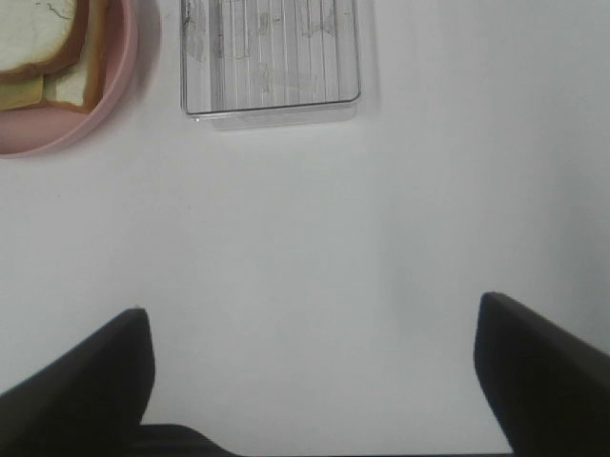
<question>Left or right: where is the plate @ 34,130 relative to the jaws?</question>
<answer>Pretty sure it's left.</answer>
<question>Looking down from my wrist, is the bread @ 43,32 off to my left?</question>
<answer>yes</answer>
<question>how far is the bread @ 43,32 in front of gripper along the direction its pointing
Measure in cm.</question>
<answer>The bread @ 43,32 is 28.8 cm ahead.</answer>
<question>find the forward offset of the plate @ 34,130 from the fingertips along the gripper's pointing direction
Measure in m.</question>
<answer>The plate @ 34,130: 0.304 m.</answer>
